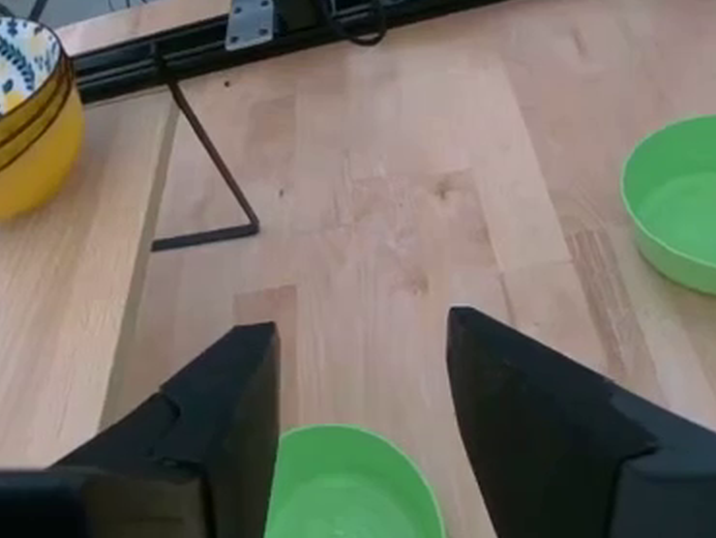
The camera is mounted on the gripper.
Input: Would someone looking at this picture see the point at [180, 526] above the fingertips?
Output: No.
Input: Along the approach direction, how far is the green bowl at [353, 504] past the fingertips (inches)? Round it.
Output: 7 in ahead.
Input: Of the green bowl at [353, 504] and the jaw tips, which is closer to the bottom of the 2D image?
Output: The green bowl at [353, 504] is nearer the bottom of the 2D image than the jaw tips.
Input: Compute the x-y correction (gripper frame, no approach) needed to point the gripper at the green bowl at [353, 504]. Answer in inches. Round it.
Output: Shift 1 in right and 8 in down.
